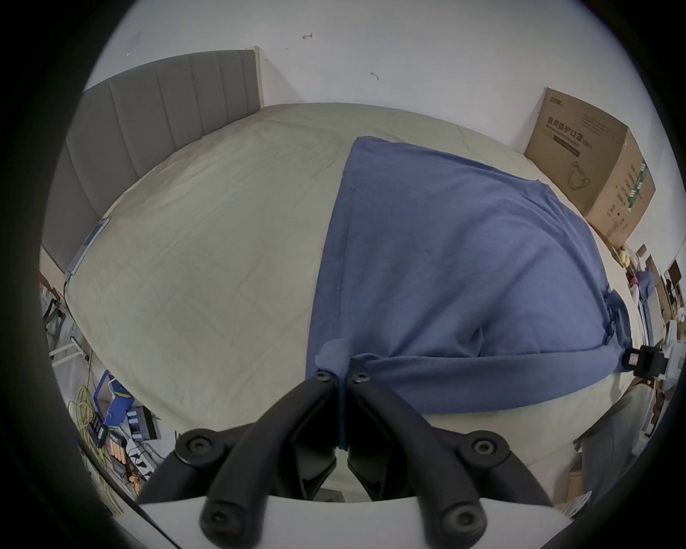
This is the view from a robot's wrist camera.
**Which is farther out, point (x=177, y=229) or point (x=255, y=330)?
(A) point (x=255, y=330)
(B) point (x=177, y=229)**
B

**Does the camera see point (x=413, y=275) at a greater distance than point (x=243, y=225)?
(A) No
(B) Yes**
A

**Camera distance of point (x=410, y=224)?
(A) 95 mm
(B) 202 mm
(C) 21 mm
(D) 45 mm**
B

**Estimate the distance from the camera to point (x=492, y=289).
(A) 44 mm
(B) 151 mm
(C) 82 mm**
B

**Give the depth of point (x=366, y=189) relative to the camera.
(A) 237 mm
(B) 415 mm**
A

